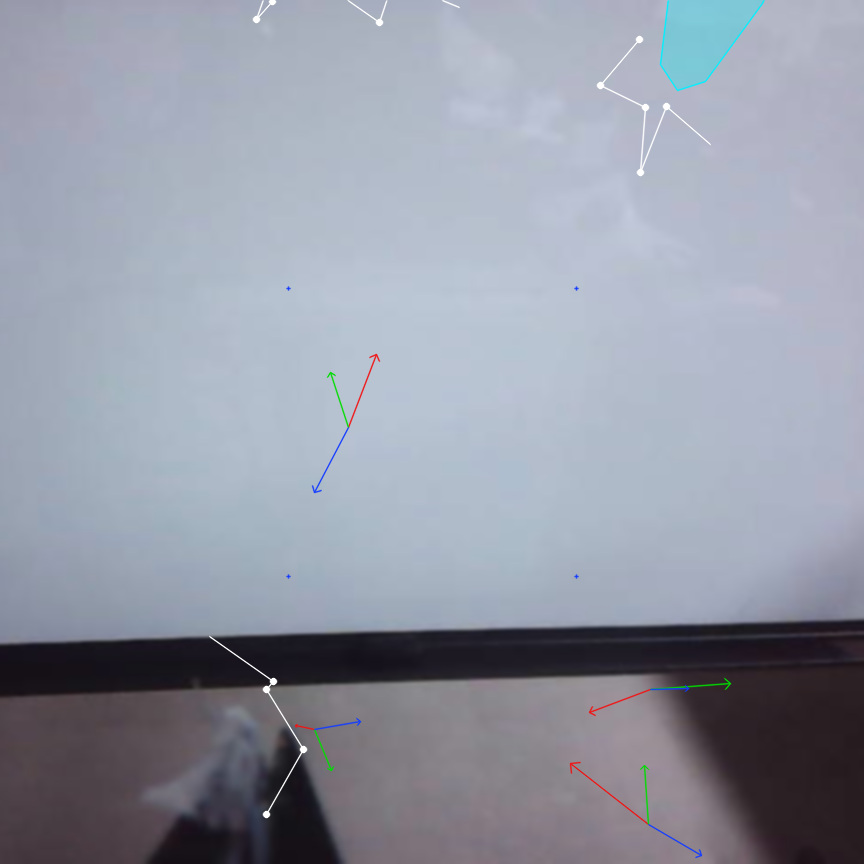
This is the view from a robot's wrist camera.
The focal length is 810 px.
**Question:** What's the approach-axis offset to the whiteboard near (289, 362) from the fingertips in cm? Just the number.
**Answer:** 31.3

